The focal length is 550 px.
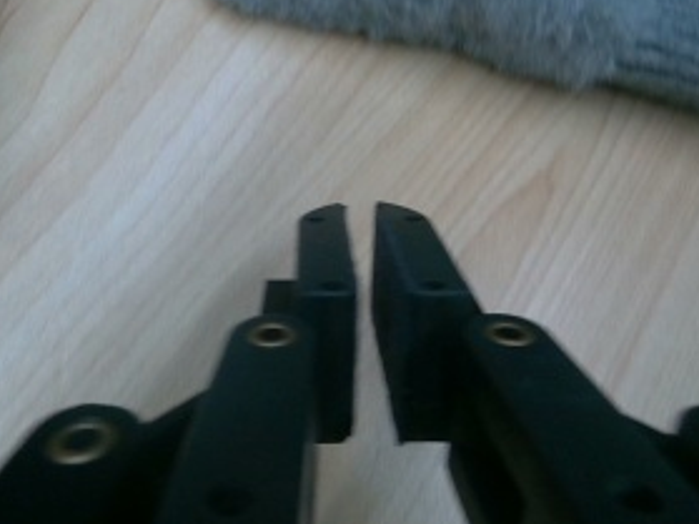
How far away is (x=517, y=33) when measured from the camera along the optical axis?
141mm

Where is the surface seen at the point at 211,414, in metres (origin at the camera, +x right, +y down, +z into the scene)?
(-0.015, 0.017, 0.059)

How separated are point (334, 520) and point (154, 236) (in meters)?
0.072

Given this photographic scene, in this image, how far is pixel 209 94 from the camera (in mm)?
137

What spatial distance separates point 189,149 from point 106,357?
0.172 feet

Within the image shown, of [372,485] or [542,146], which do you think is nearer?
[372,485]

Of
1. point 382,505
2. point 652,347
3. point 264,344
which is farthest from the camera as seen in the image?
point 652,347

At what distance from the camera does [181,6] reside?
0.475ft

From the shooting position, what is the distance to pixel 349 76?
14.6 cm

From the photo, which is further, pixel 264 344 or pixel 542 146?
pixel 542 146

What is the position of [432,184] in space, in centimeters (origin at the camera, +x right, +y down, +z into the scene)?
(2.1, -2.0, 13.8)

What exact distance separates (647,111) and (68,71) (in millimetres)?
158

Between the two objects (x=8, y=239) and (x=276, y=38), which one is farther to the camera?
(x=276, y=38)

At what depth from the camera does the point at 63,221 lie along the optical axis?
0.119 meters

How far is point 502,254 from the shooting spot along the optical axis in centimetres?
13.5

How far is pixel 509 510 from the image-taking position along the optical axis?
0.221 ft

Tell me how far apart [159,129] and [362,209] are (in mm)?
53

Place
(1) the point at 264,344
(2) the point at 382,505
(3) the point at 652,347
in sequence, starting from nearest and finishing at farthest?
(1) the point at 264,344 < (2) the point at 382,505 < (3) the point at 652,347

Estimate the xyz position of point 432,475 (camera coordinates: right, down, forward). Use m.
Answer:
(0.017, 0.044, 0.114)

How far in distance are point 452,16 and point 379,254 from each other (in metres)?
0.078

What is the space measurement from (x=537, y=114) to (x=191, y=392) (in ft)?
0.378

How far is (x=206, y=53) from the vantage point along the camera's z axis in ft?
0.461

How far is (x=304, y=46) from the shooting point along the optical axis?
0.147m
